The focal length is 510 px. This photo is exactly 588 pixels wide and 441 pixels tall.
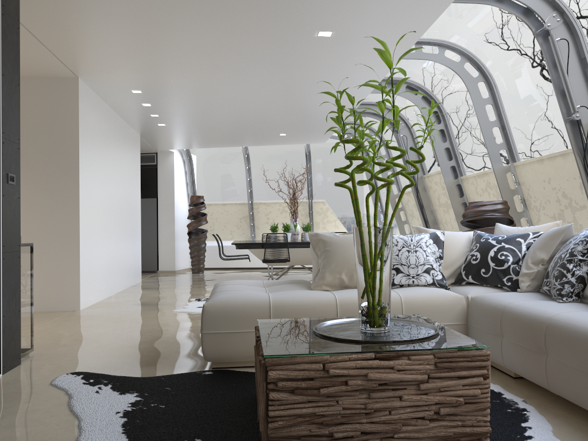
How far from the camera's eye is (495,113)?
635cm

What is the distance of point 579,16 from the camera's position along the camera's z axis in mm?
4621

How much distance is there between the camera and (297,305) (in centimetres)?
346

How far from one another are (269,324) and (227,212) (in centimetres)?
1067

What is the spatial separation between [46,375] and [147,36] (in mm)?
3341

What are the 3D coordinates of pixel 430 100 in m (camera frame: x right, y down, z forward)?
(2.11, -1.85, 7.89)

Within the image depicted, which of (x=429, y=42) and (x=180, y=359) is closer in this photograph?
(x=180, y=359)

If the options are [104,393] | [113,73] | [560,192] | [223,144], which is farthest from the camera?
[223,144]

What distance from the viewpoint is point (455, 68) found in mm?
6316

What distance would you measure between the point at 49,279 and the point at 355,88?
4697 mm

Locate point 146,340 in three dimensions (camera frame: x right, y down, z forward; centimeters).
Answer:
(-128, 104, 442)

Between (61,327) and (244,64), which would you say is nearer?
(61,327)

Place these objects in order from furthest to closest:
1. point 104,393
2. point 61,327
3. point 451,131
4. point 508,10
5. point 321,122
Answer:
point 321,122, point 451,131, point 61,327, point 508,10, point 104,393

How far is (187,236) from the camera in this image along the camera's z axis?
13.0 m

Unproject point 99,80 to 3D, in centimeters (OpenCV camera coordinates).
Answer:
(-249, -179, 651)

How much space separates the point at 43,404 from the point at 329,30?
403 centimetres

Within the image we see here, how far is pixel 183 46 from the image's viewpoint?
5.38m

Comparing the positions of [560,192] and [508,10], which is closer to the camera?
[508,10]

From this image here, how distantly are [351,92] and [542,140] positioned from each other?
268cm

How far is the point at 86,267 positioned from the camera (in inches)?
260

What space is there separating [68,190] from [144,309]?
1756 millimetres

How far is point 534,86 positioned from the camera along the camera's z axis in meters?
5.58

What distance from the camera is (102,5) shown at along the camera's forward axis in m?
4.39
